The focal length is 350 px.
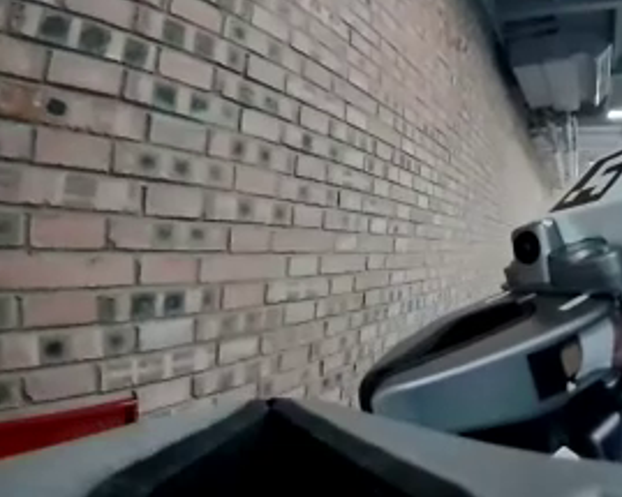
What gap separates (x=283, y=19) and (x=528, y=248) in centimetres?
79.0

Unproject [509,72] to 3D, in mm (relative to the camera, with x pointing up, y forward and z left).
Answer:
(1684, 3000, -1978)

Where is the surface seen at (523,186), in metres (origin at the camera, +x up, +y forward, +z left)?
(0.720, 3.874, -2.553)

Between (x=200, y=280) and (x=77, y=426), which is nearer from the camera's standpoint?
(x=77, y=426)

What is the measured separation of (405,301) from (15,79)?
4.548ft

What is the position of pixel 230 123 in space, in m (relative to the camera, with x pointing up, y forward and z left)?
(0.248, 0.652, 0.157)

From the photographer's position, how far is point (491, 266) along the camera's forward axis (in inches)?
106.73

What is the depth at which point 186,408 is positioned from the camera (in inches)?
25.37

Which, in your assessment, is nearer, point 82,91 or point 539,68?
point 82,91

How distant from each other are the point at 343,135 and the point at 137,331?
72.5 centimetres

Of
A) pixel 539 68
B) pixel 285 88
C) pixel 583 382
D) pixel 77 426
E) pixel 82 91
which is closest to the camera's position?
pixel 583 382

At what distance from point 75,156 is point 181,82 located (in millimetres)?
235

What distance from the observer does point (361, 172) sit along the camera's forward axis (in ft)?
3.406

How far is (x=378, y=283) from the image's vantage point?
119.3 cm

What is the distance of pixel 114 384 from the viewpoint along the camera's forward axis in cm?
52.2

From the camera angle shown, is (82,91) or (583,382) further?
(82,91)

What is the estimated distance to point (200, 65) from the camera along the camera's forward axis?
58.2 centimetres

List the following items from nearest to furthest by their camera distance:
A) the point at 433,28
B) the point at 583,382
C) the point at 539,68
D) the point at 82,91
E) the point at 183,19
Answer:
the point at 583,382 → the point at 82,91 → the point at 183,19 → the point at 433,28 → the point at 539,68

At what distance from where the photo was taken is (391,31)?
113.1 cm

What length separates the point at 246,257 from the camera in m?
0.726

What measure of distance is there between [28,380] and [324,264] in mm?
717

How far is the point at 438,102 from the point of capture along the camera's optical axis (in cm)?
150.4

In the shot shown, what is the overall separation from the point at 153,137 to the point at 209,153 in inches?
4.57
